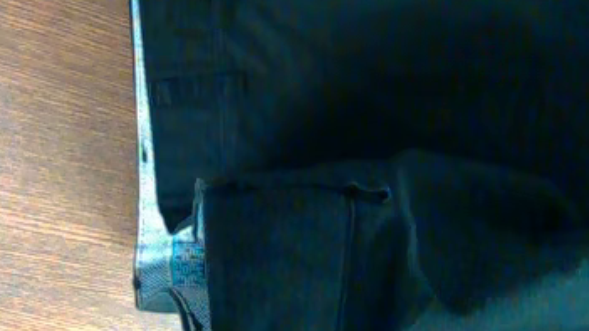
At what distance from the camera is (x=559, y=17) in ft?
1.08

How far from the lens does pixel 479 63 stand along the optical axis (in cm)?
32.3

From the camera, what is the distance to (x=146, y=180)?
282 mm

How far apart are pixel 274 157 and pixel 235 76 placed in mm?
47

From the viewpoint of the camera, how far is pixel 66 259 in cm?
28.4

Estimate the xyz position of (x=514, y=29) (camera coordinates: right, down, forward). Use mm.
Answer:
(123, -77, 324)

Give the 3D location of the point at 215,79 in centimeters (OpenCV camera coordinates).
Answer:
(-4.1, -4.4, 28.1)

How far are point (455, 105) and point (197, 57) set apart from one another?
14.9 centimetres

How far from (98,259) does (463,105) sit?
0.22 m

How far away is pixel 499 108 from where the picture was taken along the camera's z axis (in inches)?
12.90

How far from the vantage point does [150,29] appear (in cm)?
26.9

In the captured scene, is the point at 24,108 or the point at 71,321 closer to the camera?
the point at 24,108

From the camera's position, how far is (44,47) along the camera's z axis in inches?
10.23

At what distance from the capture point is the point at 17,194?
0.885 ft

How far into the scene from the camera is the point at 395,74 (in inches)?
12.30

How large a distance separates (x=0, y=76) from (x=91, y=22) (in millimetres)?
53

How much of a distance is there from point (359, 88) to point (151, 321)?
6.98 inches

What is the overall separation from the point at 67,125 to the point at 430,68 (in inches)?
7.89

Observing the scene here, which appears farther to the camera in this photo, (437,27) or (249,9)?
(437,27)

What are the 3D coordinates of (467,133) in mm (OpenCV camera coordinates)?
(97, -18, 324)
